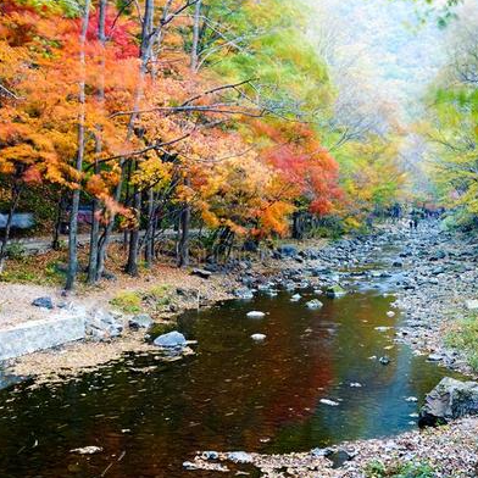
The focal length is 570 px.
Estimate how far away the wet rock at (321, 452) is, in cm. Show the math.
Edges: (311, 452), (334, 451)
Actual span ≈ 33.6 cm
Apparent span = √((334 - 311)² + (452 - 451)²) = 23 px
Distance = focal length × actual span / apparent span = 570 × 33.6 / 23 = 832.7 cm
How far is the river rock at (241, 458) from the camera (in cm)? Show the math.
Edges: (227, 458), (253, 458)
Actual span ≈ 36.0 cm
Apparent span = 253 - 227 = 26 px
Distance = focal length × actual span / apparent span = 570 × 36.0 / 26 = 789.2 cm
